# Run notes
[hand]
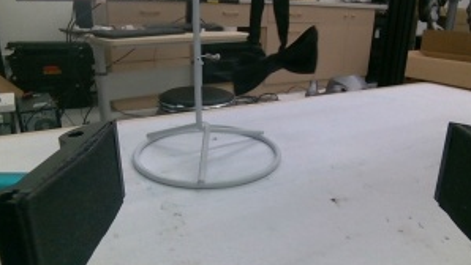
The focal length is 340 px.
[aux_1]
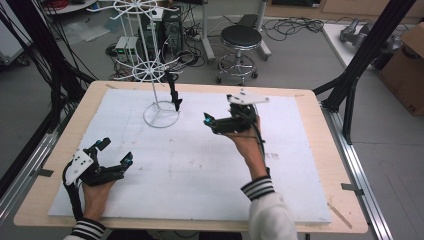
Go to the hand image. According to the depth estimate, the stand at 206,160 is 1 ft from the camera.
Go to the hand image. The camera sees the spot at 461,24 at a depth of 9 ft.
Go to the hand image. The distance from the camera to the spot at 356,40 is 10 ft.
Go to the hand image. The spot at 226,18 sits 8 ft from the camera.
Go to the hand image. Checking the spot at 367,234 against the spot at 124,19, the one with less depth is the spot at 367,234.
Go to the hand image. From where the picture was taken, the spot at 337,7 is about 9 ft away.
